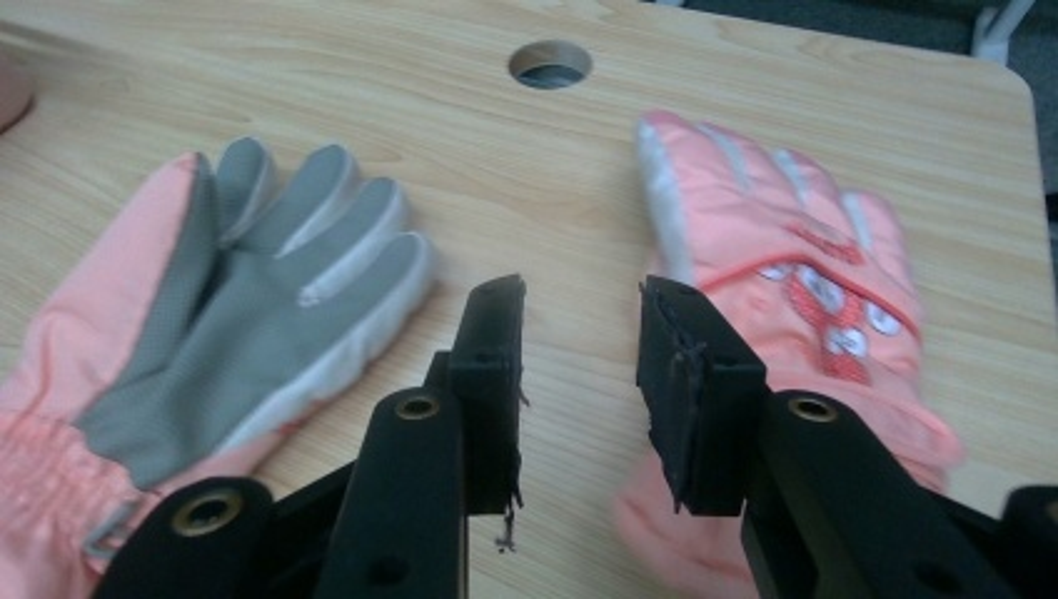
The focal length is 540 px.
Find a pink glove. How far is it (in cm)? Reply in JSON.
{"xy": [225, 310], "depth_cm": 18.7}
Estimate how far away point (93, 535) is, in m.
0.15
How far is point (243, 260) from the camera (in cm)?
20.4
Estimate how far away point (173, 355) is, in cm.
17.6
